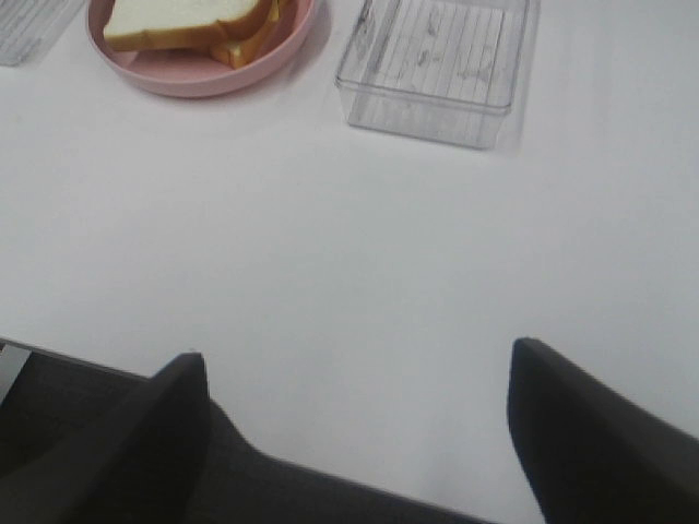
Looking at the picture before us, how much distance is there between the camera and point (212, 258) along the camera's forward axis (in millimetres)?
389

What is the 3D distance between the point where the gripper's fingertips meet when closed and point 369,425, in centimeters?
22.2

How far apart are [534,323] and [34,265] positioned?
347 mm

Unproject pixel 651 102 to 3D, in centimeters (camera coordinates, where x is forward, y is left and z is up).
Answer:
(45.4, -24.8, 11.5)

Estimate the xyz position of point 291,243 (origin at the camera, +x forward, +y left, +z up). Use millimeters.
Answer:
(394, 43, -1)

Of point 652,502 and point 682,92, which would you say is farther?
point 682,92

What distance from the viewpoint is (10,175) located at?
1.421 feet

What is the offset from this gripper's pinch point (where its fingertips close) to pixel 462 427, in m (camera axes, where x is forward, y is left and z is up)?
(0.205, -0.066, -0.079)

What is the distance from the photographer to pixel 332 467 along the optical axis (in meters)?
0.317

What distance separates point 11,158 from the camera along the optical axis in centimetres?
44.1

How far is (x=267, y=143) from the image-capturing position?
0.442 m

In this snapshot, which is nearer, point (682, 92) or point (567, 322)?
point (567, 322)

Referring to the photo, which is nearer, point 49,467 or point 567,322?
point 49,467

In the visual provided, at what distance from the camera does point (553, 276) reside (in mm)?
375

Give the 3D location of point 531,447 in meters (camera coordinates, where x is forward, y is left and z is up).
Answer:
(0.109, -0.036, -0.041)

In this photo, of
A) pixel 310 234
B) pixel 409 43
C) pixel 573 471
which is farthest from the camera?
pixel 409 43

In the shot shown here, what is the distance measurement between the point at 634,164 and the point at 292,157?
0.866 ft

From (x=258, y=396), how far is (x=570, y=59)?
1.263 ft

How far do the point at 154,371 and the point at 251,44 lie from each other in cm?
28.1

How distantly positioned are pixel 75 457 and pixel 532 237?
35.8cm

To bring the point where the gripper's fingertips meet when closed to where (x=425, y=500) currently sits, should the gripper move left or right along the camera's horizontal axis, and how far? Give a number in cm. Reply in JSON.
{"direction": "right", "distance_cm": 4.2}

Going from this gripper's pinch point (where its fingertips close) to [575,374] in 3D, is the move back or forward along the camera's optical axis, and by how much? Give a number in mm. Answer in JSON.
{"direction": "back", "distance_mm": 20}

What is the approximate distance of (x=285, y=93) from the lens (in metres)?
0.471

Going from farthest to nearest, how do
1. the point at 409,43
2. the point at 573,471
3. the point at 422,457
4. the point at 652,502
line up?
the point at 409,43
the point at 422,457
the point at 573,471
the point at 652,502

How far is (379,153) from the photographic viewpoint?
435 millimetres

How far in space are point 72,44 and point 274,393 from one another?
0.385m

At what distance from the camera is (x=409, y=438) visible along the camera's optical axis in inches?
12.73
